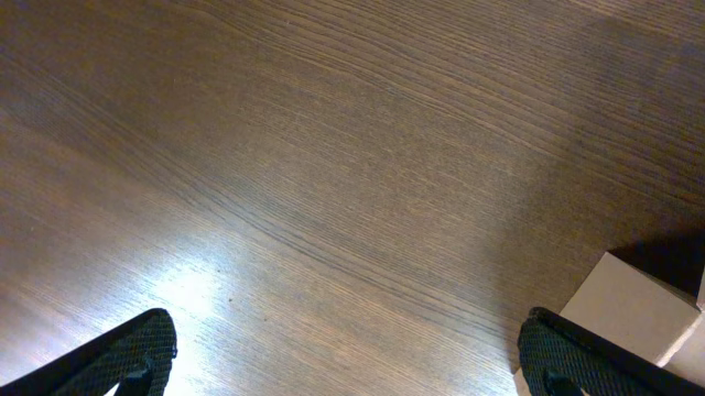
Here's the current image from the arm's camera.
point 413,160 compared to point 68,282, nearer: point 413,160
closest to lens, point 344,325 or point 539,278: point 539,278
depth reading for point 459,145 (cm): 29
